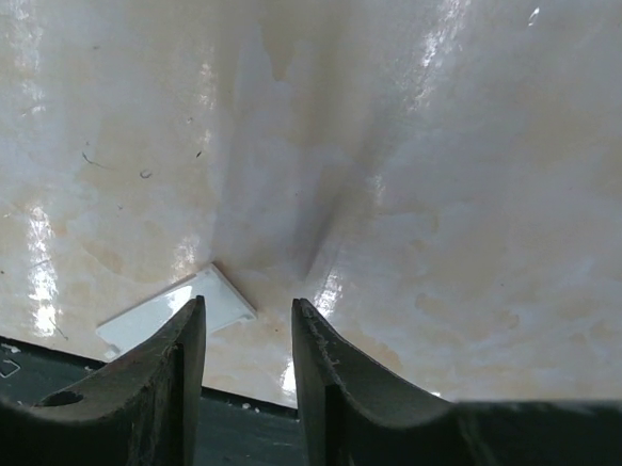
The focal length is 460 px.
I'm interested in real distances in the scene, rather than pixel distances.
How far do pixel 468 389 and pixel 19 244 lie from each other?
17.4 cm

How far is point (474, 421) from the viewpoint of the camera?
3.6 centimetres

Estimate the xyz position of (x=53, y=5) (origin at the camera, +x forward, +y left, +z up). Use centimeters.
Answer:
(10.8, 6.3, 5.6)

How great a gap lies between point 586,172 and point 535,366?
0.079m

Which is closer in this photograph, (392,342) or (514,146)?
(514,146)

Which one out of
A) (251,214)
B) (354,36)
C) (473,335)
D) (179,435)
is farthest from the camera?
(473,335)

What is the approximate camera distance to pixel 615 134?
12.6 centimetres

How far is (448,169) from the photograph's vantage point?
0.132 m

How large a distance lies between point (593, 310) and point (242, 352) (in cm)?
12.2

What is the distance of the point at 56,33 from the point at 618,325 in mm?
193

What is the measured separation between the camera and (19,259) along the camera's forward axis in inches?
5.99

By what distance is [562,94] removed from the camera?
0.396 ft

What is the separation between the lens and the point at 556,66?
117mm

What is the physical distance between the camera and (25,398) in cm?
19.4

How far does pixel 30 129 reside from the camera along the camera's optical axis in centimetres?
12.5

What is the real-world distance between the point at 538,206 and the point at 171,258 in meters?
0.113

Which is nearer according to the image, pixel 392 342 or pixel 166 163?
pixel 166 163

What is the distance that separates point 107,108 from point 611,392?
20.2 cm

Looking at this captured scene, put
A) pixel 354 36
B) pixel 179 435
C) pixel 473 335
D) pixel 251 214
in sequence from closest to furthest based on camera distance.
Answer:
pixel 179 435
pixel 354 36
pixel 251 214
pixel 473 335

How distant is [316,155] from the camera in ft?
0.426

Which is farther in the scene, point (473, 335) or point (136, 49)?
point (473, 335)

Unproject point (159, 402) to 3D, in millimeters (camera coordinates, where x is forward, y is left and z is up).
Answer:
(73, 25, -28)

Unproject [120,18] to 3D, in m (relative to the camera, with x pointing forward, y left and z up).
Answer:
(0.109, 0.047, 0.053)
